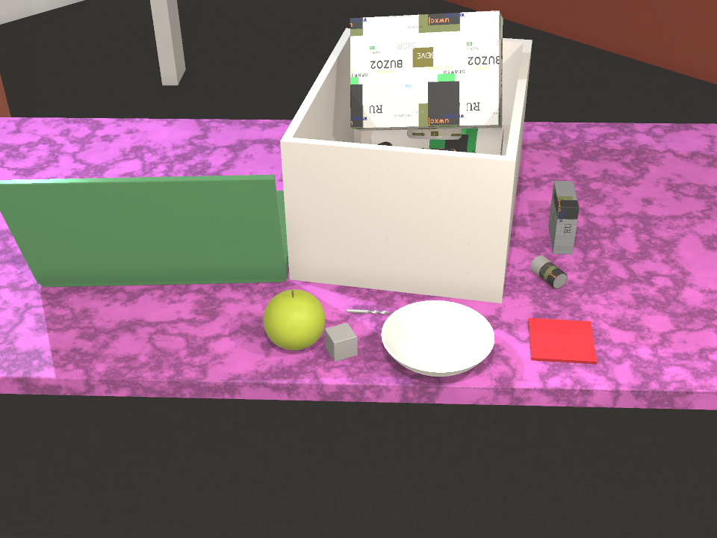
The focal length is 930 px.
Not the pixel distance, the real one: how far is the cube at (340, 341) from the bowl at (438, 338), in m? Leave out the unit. 0.13
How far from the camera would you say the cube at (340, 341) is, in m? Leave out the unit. 1.16
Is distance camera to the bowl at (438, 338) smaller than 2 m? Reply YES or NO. YES
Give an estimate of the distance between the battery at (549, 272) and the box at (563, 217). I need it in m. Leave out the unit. 0.09
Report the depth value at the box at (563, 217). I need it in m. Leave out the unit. 1.33
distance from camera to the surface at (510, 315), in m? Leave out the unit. 1.25
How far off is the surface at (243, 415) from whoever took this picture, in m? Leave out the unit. 2.24
